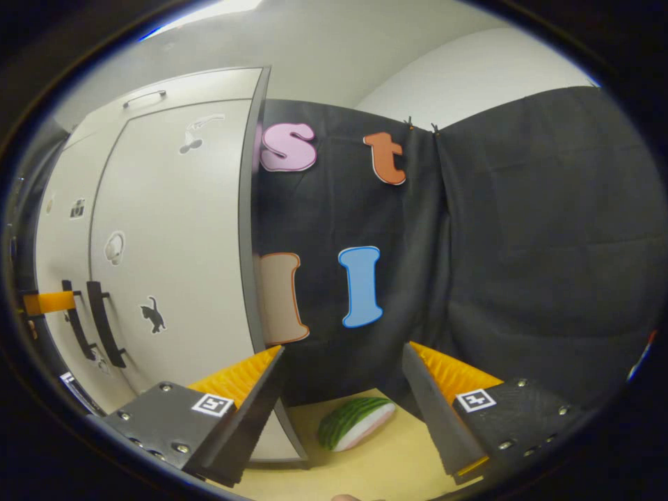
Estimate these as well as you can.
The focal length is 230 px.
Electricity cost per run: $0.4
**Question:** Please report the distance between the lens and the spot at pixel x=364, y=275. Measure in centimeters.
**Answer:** Roughly 76.1 cm

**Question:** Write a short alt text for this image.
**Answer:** Fisheye view of a gripper near a cabinet and a black curtain decorated with letters.

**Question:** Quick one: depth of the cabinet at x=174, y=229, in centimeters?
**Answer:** Roughly 23.9 cm

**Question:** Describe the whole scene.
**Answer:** A pale cabinet with dark handles and several stickers stands on the left, beside black cloth hung with pink, orange, brown and blue letter shapes. A green striped item that looks like a piece of watermelon lies on a yellowish surface below. The open jaws of a gripper reach in from the bottom of the view.

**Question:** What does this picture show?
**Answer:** A two-fingered gripper with black and orange jaws faces a pale cabinet and a black cloth backdrop with colourful letter shapes on it.

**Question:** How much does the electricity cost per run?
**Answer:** $0.4 per run

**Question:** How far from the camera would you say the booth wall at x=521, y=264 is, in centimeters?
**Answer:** Roughly 57.6 cm

